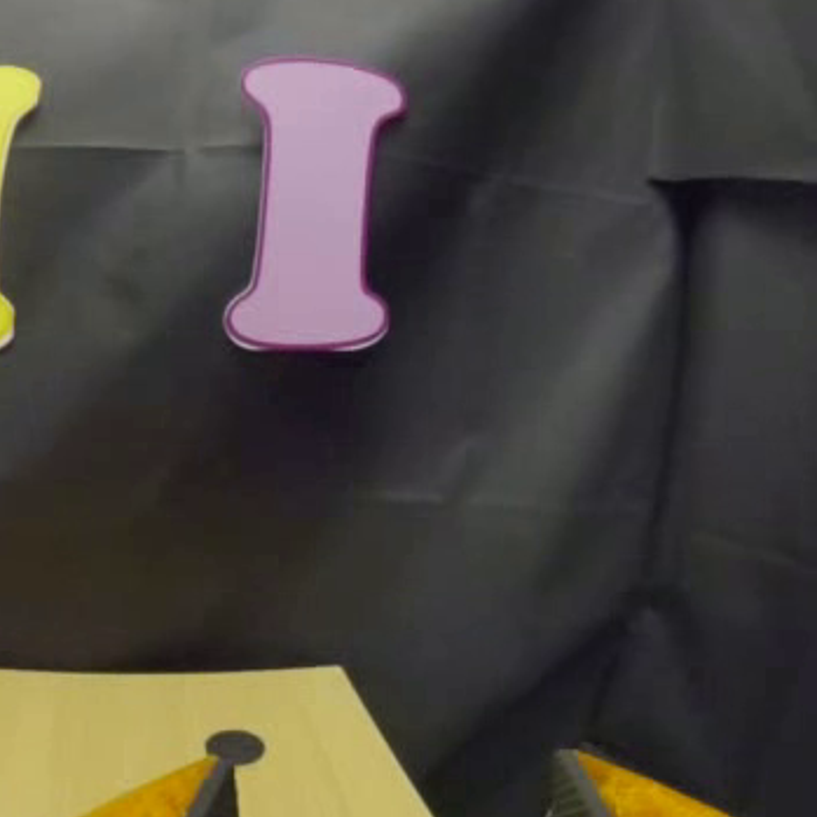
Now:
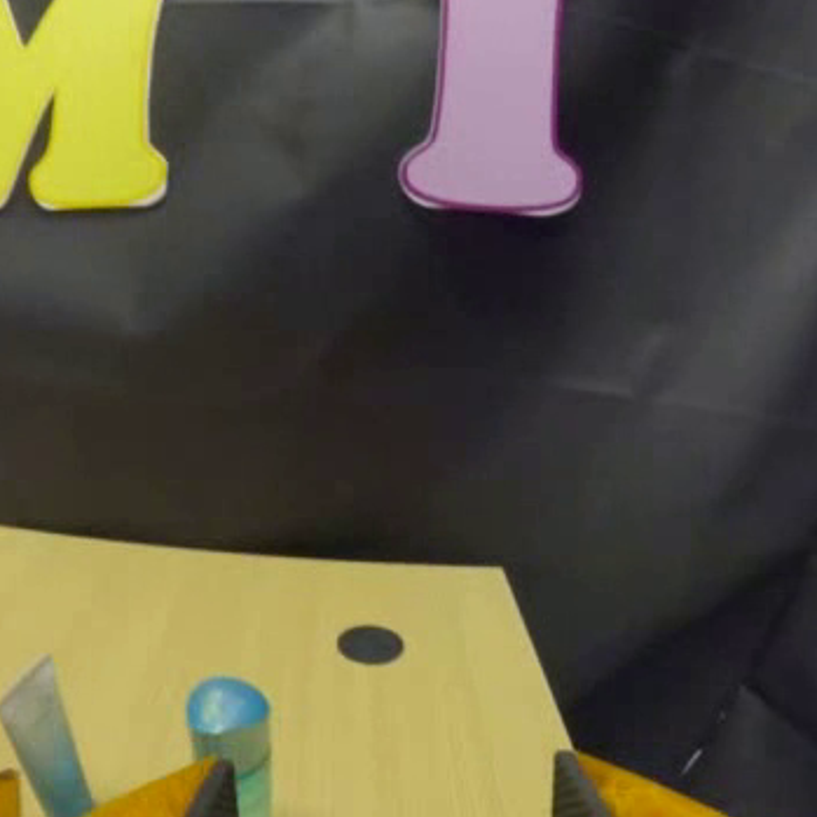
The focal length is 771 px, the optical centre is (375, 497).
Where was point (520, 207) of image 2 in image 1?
[333, 344]
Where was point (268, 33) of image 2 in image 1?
[106, 179]
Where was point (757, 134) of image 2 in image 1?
[553, 253]
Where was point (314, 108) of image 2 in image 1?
[148, 255]
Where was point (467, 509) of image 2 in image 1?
[297, 617]
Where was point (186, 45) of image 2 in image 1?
[31, 190]
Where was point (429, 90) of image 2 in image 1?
[251, 239]
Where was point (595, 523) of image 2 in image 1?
[424, 618]
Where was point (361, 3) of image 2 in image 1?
[191, 151]
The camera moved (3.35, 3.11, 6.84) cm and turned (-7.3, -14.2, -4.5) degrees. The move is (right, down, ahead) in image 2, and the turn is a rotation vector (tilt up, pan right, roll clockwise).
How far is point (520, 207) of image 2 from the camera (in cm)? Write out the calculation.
In image 1: (333, 344)
Lens distortion: too large to triangulate
Depth by eye: about 67.7 cm
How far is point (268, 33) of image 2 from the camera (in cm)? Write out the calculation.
In image 1: (106, 179)
Lens distortion: too large to triangulate
Depth by eye: about 61.2 cm
